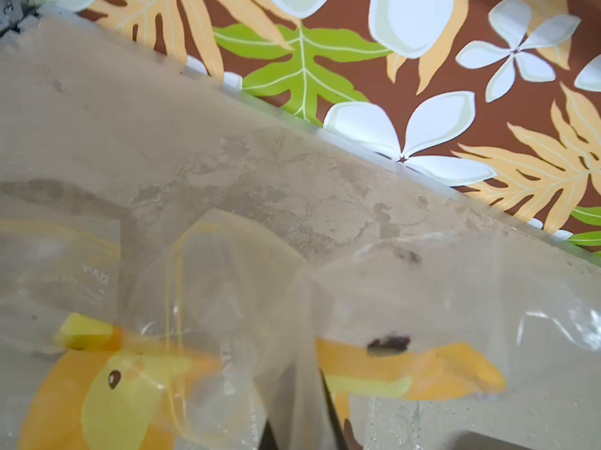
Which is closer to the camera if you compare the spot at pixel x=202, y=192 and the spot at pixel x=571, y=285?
the spot at pixel x=202, y=192
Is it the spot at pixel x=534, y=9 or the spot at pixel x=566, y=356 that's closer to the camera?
the spot at pixel x=534, y=9
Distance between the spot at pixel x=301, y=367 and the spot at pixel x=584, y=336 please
17.8 inches
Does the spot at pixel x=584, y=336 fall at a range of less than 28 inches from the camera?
yes
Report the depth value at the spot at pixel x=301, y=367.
3.8 inches
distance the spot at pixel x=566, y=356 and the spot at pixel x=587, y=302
3.9 inches
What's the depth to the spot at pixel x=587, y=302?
17.1 inches
